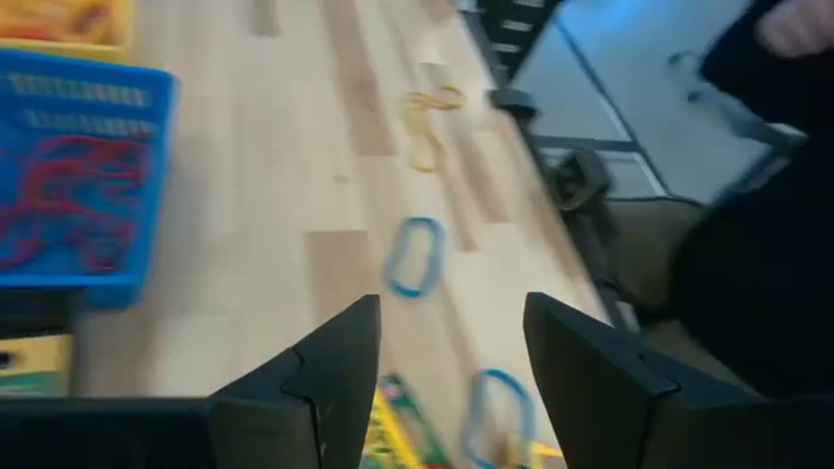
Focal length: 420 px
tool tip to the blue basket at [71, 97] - 30.2 centimeters
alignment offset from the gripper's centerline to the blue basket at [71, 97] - 23.4 centimeters left, 4.9 centimeters up
